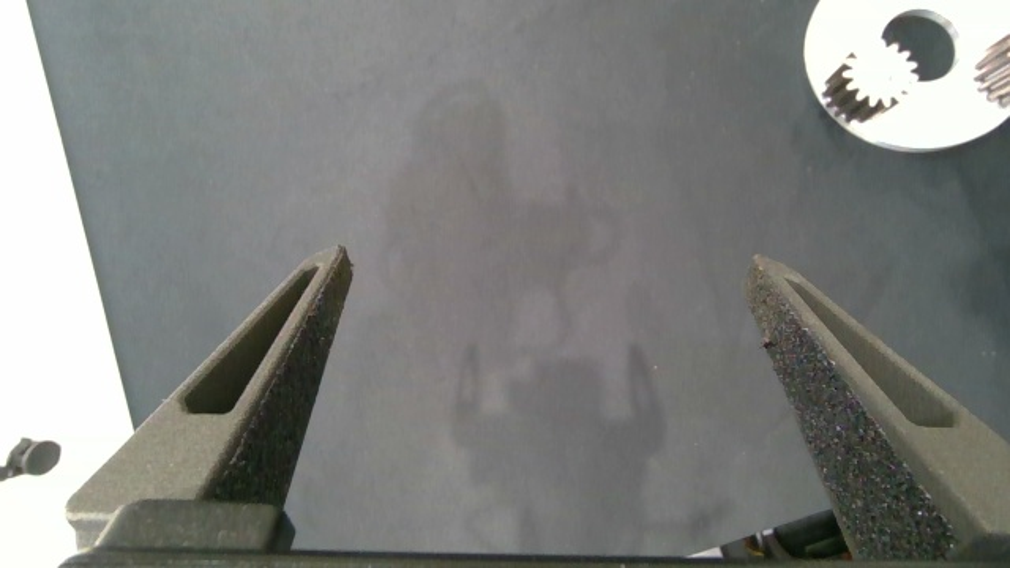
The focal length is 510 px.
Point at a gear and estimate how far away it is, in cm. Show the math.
Location: (875, 78)
Endpoints: (855, 53), (884, 111)
Size in the image = √((884 − 855)² + (111 − 53)²) = 65 px
Physical size ≈ 4.0 cm
Distance from the camera = focal length × physical size ÷ size in the image = 510 × 4.0 ÷ 65 = 31.4 cm
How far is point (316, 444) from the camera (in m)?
0.35
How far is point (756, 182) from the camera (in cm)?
34.2
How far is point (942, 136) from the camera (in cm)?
33.1
